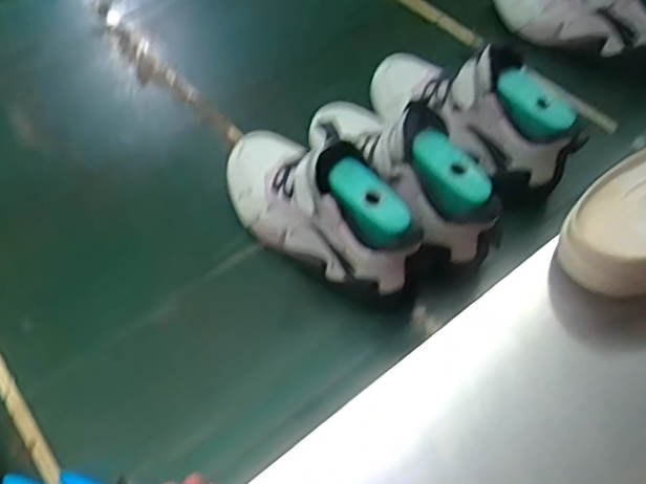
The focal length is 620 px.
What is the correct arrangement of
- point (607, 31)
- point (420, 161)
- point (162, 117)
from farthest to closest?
1. point (162, 117)
2. point (607, 31)
3. point (420, 161)

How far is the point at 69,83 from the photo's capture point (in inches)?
29.26

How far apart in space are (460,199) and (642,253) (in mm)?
144

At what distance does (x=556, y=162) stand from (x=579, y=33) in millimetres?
216

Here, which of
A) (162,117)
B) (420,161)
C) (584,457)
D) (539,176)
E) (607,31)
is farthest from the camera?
(162,117)

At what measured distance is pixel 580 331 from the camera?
0.552 meters

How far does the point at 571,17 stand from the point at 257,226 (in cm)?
40.0

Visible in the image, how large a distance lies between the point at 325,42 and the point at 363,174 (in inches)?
13.70

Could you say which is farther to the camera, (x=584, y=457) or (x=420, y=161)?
(x=420, y=161)

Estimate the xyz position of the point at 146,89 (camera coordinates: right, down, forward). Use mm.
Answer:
(-206, -178, 731)

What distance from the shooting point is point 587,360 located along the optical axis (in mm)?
491

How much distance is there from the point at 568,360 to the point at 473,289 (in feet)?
0.339

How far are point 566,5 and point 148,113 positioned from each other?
47.0 centimetres

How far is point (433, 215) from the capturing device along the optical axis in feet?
1.664

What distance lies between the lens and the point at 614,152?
2.178ft

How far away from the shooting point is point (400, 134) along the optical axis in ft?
1.634

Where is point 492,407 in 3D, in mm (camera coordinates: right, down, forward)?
(124, 120, 454)

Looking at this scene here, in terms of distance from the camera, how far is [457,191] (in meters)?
0.484

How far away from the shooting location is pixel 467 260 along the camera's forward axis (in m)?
0.528

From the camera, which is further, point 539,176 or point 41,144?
point 41,144

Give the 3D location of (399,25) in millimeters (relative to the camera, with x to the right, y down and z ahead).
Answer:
(91, -259, 744)

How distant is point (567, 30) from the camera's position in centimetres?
67.1

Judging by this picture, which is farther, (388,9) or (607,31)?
(388,9)
